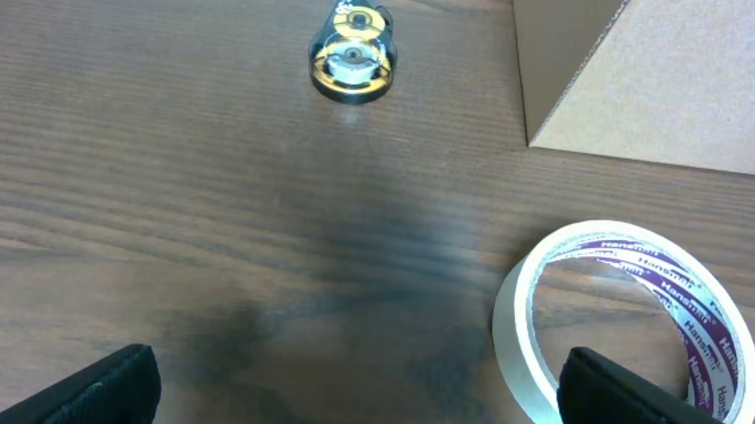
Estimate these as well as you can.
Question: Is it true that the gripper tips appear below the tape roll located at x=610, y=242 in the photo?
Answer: yes

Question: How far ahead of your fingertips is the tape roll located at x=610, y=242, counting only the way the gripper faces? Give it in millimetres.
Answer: 88 mm

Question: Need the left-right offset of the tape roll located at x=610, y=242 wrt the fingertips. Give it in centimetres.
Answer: right 11 cm

